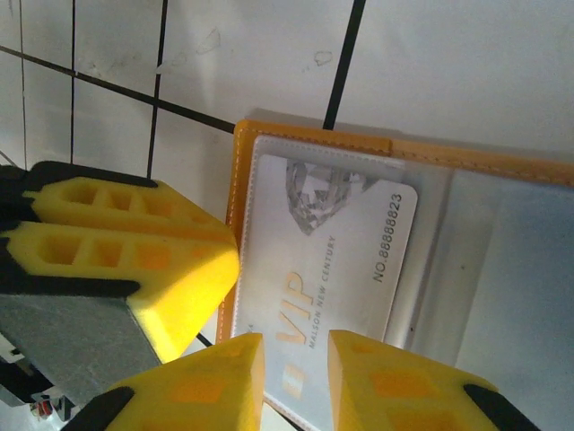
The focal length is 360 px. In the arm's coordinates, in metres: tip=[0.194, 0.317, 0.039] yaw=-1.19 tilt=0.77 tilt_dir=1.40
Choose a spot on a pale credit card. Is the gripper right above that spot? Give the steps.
Pale credit card: at (327, 229)
Spot straight below the gripper: (337, 325)
Gap right in the picture ≈ -0.002 m
Gap up in the picture ≈ 0.030 m
Picture right, in the arm's axes = (cos(yaw), sin(yaw)) = (cos(-1.19), sin(-1.19)) = (0.372, -0.928)
Picture up, in the arm's axes = (-sin(yaw), cos(yaw)) = (0.928, 0.372)
Move = gap right * picture right + gap up * picture up = -0.002 * (0.372, -0.928) + 0.030 * (0.928, 0.372) = (0.027, 0.013) m
New position = tip + move = (0.194, 0.317) + (0.027, 0.013) = (0.221, 0.330) m
Distance to move = sqrt(0.027^2 + 0.013^2) = 0.030 m
Lined up (within 0.02 m)? 0.030 >= 0.02, so no
